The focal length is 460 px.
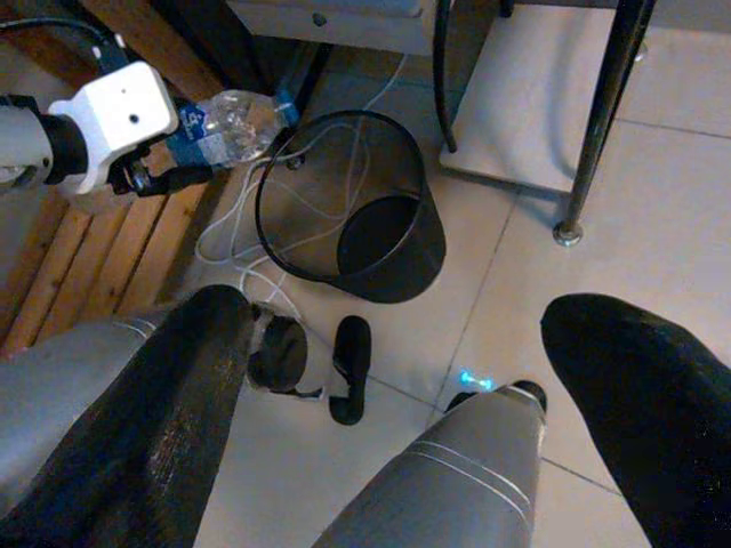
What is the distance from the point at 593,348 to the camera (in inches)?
3.25

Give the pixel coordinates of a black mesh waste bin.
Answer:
[394,262]

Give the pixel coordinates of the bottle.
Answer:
(223, 121)

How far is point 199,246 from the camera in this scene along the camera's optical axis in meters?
0.92

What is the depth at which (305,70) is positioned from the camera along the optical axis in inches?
34.79

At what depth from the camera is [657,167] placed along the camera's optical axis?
69.1 cm

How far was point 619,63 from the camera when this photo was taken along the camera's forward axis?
403 millimetres

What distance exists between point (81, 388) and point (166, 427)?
23.8 centimetres

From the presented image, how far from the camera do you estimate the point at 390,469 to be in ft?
0.80

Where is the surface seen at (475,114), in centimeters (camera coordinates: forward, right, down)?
(77.1, 18.3, -25.7)

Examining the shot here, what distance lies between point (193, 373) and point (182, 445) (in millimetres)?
11

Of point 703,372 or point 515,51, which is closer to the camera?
point 703,372

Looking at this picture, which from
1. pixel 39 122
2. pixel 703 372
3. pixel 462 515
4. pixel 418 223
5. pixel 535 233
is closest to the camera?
pixel 703 372

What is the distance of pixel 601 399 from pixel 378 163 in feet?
2.35

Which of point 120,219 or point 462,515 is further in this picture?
point 120,219

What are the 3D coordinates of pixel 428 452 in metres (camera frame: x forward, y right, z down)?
(0.251, 0.034, 0.100)

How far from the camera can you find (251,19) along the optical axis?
0.68 m

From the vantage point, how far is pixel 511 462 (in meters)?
0.25

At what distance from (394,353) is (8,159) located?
1.946 ft
